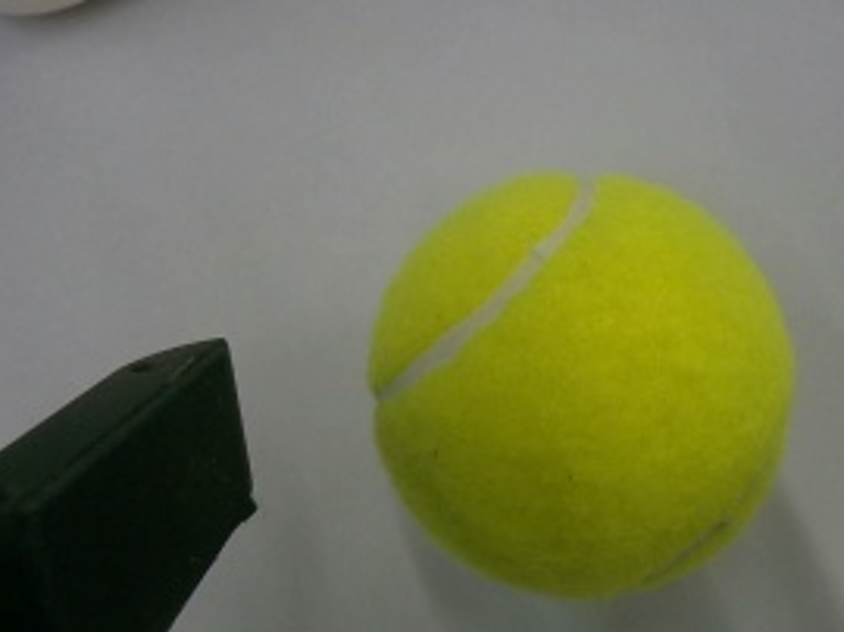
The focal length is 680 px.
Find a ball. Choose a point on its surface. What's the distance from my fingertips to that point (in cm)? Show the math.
Where the fingertips would meet: pixel (580, 427), depth ≈ 11.2 cm
Ball: pixel (582, 383), depth ≈ 8.0 cm
Forward = object depth − fingertip depth = 8.0 − 11.2 = -3.2 cm
Right of the fingertips ≈ -0.2 cm
Down from the fingertips ≈ -0.8 cm
Total distance = √(forward² + right² + down²) = √((-3.2)² + (-0.2)² + (-0.8)²) = 3.3 cm
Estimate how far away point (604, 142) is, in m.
0.154
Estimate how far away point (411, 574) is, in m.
0.138
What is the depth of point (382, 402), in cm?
9.8
